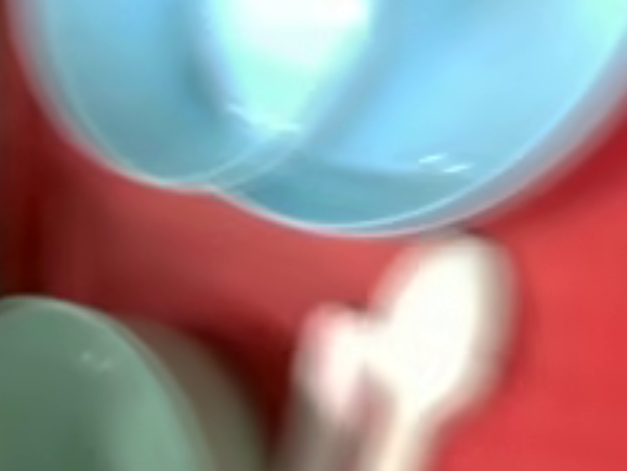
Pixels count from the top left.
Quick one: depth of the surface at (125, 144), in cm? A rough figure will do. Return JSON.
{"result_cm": 30}
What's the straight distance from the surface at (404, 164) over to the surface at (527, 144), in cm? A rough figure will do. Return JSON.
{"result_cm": 5}
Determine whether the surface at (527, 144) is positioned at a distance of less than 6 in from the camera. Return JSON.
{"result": false}
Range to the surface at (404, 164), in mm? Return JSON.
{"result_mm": 292}
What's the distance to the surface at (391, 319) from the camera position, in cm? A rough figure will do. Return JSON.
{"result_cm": 29}
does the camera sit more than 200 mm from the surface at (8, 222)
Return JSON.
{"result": true}
